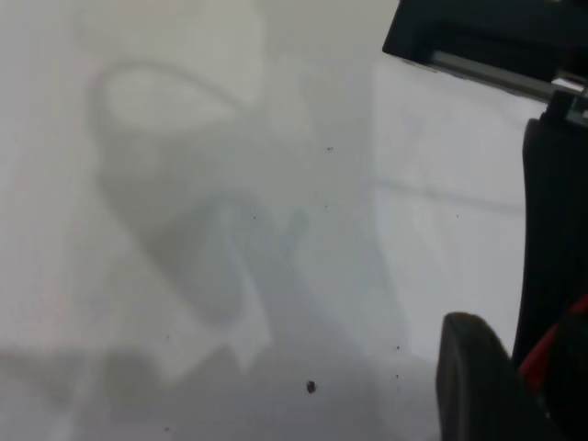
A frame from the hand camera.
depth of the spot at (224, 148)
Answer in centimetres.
About 25.1 centimetres
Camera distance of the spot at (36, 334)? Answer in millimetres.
About 195 millimetres
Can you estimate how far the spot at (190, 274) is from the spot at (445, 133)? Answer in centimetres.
About 17.7 centimetres
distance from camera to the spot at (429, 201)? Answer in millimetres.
About 305 millimetres
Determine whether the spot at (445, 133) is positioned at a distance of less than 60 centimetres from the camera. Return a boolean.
True
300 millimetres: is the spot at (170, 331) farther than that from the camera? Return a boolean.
False
